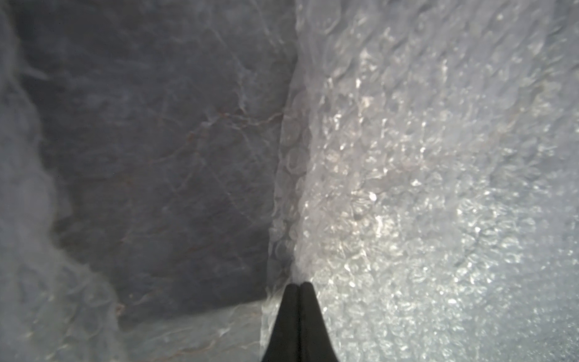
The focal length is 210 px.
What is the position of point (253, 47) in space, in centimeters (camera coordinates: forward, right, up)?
(6.5, -1.1, 4.0)

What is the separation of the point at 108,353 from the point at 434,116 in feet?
0.52

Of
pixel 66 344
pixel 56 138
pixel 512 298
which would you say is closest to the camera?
pixel 56 138

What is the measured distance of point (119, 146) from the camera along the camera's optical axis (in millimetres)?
66

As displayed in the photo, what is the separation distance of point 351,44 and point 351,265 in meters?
0.09

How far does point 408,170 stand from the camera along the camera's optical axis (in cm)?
8.6

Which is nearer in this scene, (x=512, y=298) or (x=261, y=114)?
(x=261, y=114)

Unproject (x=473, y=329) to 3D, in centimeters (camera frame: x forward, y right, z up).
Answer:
(13.1, 11.7, -8.9)

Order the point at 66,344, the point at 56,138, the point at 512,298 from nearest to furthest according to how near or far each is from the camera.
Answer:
the point at 56,138 < the point at 66,344 < the point at 512,298

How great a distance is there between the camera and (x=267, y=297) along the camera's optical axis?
0.10m

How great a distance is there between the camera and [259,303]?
99mm

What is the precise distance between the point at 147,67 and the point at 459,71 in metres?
0.10

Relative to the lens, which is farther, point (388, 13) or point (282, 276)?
point (282, 276)

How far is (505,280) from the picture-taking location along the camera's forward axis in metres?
0.12

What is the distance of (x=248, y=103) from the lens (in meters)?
0.07

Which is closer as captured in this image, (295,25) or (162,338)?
(295,25)

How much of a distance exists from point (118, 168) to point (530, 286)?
0.22 metres

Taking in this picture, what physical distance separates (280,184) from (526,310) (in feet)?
0.59

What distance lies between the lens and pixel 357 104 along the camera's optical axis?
7.5 cm

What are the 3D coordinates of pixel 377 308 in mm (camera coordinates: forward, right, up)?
(112, 47, -64)

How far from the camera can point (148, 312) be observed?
8.7cm

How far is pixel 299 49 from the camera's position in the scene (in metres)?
0.07

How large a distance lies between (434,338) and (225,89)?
0.17m
